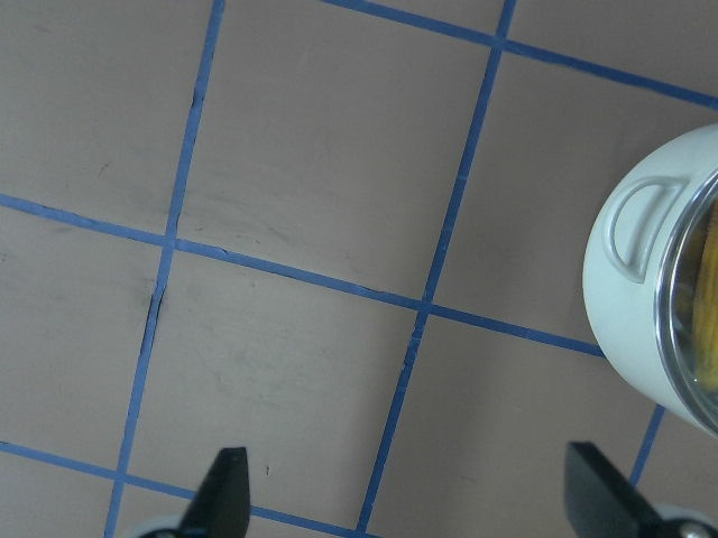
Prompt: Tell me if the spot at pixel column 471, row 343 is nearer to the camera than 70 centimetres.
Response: Yes

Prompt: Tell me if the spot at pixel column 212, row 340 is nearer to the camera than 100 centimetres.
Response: Yes

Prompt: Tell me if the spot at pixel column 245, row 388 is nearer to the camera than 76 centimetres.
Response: Yes

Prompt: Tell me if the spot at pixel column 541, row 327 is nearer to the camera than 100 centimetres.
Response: Yes

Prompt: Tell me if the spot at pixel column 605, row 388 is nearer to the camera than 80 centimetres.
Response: Yes

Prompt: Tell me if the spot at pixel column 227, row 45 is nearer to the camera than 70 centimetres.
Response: Yes

